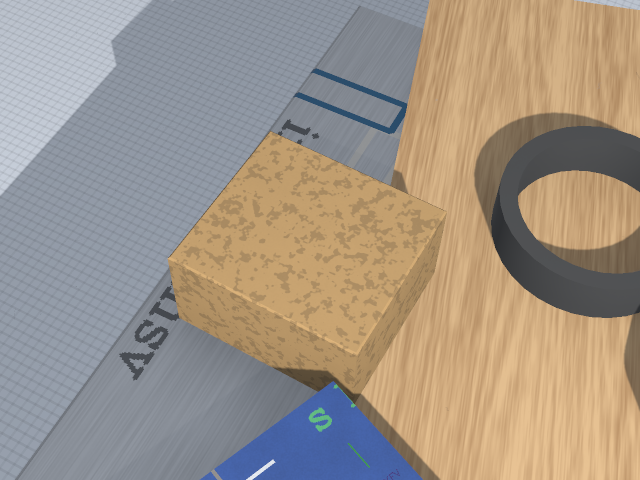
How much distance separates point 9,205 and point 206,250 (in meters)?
0.952

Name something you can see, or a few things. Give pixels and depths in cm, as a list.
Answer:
- box (307,265): 39.6 cm

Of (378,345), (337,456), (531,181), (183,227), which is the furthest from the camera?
(183,227)

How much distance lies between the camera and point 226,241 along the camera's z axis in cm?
40.1

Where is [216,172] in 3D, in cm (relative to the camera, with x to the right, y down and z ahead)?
(-13.8, -9.0, 131.7)

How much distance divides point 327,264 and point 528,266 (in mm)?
98

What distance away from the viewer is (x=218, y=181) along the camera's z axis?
4.293 ft

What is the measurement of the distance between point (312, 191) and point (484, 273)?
9.4 cm

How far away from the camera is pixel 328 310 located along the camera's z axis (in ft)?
1.259

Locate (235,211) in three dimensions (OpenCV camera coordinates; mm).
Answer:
(-35, -12, 410)

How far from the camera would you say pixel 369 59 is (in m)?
0.532

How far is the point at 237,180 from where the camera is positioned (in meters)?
0.419

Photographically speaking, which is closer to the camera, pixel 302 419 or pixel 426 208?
pixel 302 419

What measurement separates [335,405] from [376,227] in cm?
7.6

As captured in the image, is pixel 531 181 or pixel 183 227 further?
pixel 183 227

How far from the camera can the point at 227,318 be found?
0.410m

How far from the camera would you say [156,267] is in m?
1.230

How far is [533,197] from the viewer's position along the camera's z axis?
0.479 m
